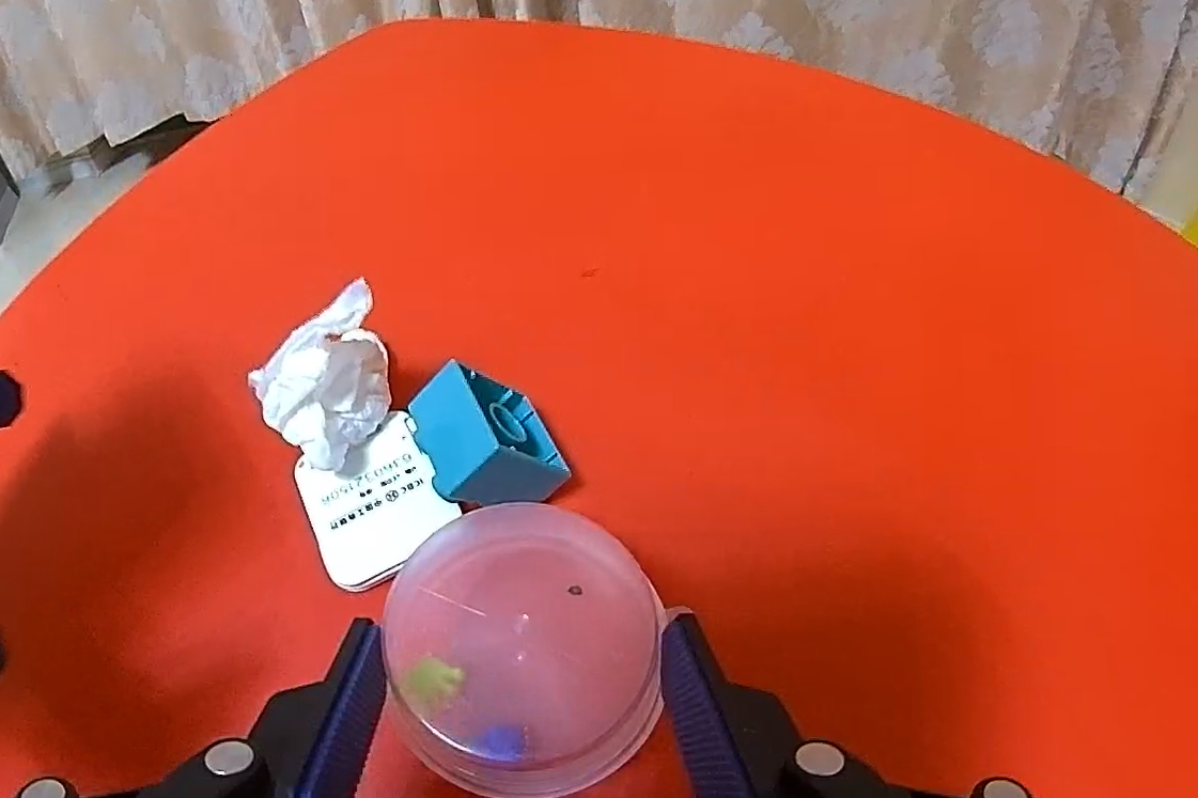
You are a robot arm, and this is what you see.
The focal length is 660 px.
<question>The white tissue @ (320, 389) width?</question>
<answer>3.8 centimetres</answer>
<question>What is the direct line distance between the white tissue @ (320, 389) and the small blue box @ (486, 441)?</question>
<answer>4.9 centimetres</answer>
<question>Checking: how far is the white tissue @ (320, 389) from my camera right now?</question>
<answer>16.6 centimetres</answer>
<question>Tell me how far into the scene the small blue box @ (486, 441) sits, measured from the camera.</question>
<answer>15.1 centimetres</answer>
